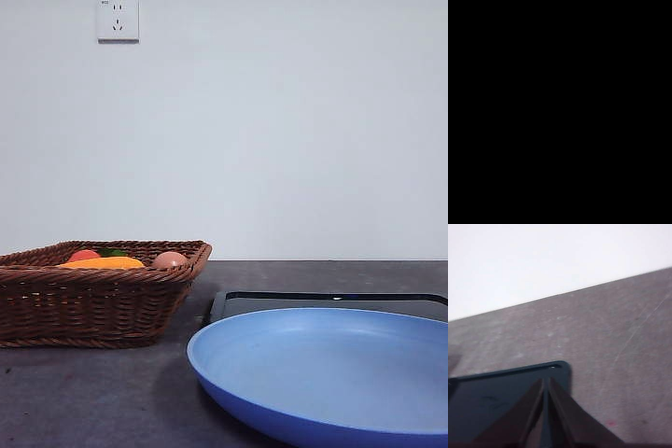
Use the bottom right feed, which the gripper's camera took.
(1) Does the end effector need a leftward or rightward shift to align with the black tray at [483, 397]?
A: left B: right
Solution: A
(2) Forward distance along the gripper's axis, fingertips to the black tray at [483, 397]?
A: 193 millimeters B: 96 millimeters C: 47 millimeters
Solution: A
